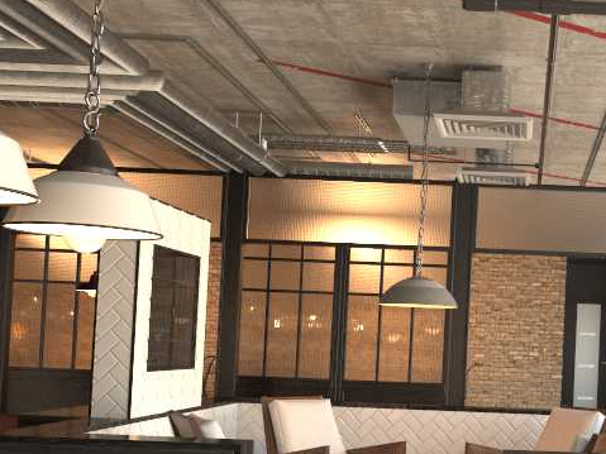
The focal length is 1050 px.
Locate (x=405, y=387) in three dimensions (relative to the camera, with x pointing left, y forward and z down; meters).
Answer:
(-0.98, 9.98, 1.53)

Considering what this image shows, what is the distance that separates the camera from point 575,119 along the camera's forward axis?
799 centimetres

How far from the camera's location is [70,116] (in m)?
9.57

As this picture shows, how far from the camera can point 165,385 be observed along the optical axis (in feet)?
22.4

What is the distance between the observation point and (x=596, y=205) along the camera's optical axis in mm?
8804

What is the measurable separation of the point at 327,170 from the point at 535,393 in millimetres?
5064

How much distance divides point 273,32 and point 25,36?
1.45m

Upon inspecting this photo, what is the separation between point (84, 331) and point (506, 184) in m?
4.38

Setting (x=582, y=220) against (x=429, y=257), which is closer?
(x=582, y=220)

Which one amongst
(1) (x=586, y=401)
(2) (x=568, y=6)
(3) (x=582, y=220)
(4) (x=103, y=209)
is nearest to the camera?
(4) (x=103, y=209)

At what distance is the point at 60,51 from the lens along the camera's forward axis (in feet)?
19.5

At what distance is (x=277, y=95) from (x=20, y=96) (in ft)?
5.97

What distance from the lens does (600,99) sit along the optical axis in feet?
23.9

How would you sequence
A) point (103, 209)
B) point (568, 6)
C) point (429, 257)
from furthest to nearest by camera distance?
1. point (429, 257)
2. point (568, 6)
3. point (103, 209)

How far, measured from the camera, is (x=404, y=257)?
1015 cm

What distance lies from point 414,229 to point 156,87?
334 cm

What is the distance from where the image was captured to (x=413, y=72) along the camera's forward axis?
23.1 feet

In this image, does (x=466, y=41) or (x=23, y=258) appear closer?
(x=466, y=41)

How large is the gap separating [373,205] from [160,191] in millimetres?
1842

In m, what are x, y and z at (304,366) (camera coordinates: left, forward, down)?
(-0.04, 10.23, 1.33)

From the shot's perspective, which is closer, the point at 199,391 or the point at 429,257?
the point at 199,391

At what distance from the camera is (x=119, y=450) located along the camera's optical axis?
198 inches

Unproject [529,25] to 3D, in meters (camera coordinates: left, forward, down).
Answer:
(-1.25, 5.80, -1.12)
